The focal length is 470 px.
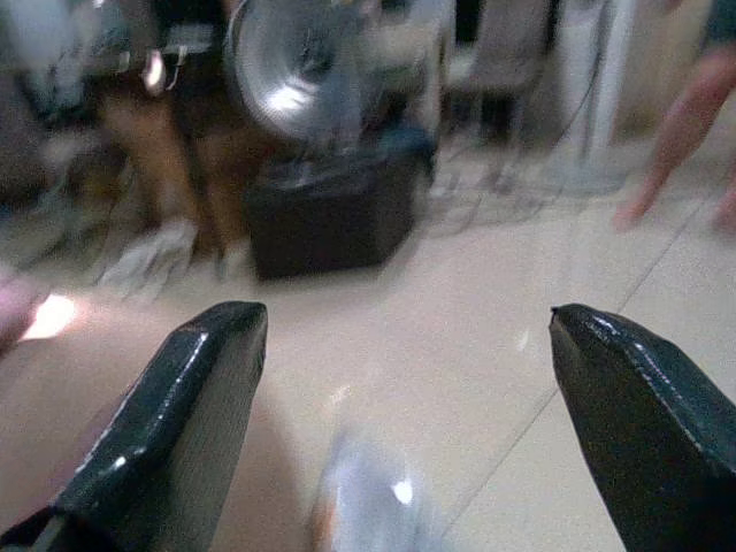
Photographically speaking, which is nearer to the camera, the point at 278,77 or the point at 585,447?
the point at 585,447

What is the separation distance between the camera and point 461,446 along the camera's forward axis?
0.870 m

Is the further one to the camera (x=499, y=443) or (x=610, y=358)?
(x=499, y=443)

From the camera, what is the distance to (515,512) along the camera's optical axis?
76.3cm

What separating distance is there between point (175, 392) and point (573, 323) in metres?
0.074

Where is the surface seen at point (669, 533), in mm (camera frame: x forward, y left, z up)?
(65, -42, -36)

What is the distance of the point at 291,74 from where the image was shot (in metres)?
1.206

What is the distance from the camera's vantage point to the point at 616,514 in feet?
0.254

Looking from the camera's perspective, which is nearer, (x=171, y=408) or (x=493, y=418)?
(x=171, y=408)

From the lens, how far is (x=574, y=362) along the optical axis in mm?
92

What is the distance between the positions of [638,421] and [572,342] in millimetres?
24

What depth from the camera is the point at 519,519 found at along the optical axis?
75.3cm

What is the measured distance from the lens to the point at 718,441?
61 millimetres

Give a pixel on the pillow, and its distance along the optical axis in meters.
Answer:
(362, 496), 0.421 meters

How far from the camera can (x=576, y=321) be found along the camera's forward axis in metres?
0.092

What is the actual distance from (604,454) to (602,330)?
0.071ft

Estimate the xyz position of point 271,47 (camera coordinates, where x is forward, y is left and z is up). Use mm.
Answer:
(1176, 249, 568)

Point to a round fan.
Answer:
(300, 59)

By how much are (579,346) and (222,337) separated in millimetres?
66
